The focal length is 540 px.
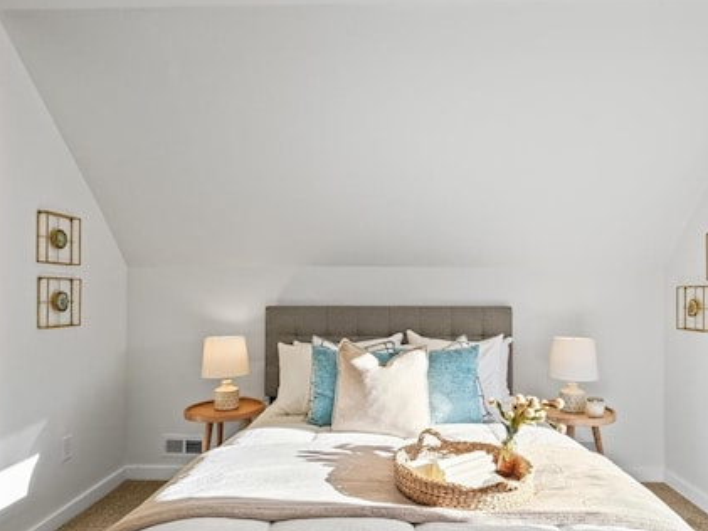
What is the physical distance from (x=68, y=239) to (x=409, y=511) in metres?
2.50

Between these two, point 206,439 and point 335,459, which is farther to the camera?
point 206,439

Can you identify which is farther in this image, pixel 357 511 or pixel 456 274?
pixel 456 274

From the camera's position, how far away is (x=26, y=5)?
2565 millimetres

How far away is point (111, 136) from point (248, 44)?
3.30 feet

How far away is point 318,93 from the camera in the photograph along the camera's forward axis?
2.83m

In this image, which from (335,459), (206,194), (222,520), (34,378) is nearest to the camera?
(222,520)

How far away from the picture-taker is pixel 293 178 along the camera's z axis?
10.6ft

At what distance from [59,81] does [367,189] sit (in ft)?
5.57

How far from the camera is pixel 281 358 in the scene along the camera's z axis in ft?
10.6

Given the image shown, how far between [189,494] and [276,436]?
752 millimetres

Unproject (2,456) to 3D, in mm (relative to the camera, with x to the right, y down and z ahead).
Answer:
(-1635, 895, 2587)

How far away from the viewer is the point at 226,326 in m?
3.73

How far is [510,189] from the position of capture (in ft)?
10.5

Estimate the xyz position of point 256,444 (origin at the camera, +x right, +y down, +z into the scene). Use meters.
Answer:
(-0.43, 0.81, 2.42)

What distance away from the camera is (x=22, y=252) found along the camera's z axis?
2.75 metres

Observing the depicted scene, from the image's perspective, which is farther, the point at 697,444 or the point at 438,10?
the point at 697,444

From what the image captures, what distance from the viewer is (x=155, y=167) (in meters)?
3.24

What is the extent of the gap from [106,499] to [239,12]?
2914 mm

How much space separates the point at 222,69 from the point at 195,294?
160cm

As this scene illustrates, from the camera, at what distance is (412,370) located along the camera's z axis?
2.68 metres

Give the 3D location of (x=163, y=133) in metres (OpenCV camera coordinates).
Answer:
(-1.04, -0.73, 3.07)

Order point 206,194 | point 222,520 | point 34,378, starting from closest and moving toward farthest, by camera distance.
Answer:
point 222,520
point 34,378
point 206,194
